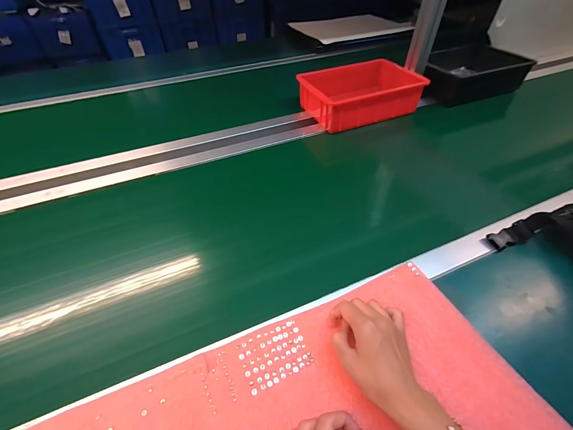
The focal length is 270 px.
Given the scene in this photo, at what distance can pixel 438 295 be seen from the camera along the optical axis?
1.226 ft

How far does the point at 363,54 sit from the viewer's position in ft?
3.462

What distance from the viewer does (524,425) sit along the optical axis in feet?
0.918

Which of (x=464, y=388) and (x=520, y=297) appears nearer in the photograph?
(x=464, y=388)

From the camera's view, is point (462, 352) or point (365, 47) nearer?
point (462, 352)

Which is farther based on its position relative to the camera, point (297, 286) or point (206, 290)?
point (297, 286)

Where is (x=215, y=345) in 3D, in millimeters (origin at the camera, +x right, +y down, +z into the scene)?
(-87, 161, 339)

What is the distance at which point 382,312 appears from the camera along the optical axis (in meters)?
0.331

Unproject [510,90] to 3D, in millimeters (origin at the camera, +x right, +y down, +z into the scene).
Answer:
(692, -383, 846)

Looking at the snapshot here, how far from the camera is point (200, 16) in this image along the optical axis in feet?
6.754

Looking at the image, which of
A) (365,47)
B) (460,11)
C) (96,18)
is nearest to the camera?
(365,47)

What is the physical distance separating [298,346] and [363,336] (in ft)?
0.286

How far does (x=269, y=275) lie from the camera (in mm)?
641

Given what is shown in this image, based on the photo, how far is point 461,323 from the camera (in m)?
0.349

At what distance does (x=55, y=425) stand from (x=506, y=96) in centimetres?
125.0

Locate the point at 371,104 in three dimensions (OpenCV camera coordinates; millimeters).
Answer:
(209, -275, 679)

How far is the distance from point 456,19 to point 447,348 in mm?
1875

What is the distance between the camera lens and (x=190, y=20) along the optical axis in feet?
6.723

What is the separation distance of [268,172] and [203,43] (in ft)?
6.739

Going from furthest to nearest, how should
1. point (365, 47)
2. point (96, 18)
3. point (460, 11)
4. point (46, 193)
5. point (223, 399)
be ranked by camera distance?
1. point (96, 18)
2. point (460, 11)
3. point (365, 47)
4. point (46, 193)
5. point (223, 399)

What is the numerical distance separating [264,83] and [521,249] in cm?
97.9

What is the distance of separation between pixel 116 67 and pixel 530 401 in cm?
265.1

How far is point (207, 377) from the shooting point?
312 millimetres
